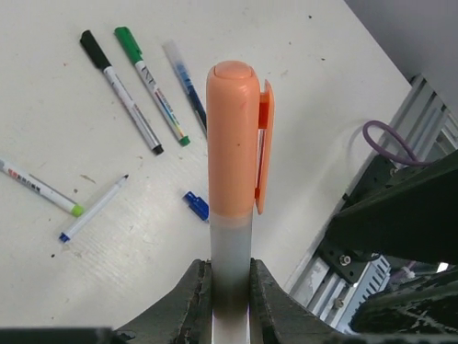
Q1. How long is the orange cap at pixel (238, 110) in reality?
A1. Best guess, 4.3 centimeters.

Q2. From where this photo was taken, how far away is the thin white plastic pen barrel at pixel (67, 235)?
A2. That's 31.8 centimeters.

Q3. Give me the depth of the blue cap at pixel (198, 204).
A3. It's about 37.7 centimeters away.

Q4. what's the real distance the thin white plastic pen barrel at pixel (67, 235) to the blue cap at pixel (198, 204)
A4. They're about 12.9 centimeters apart.

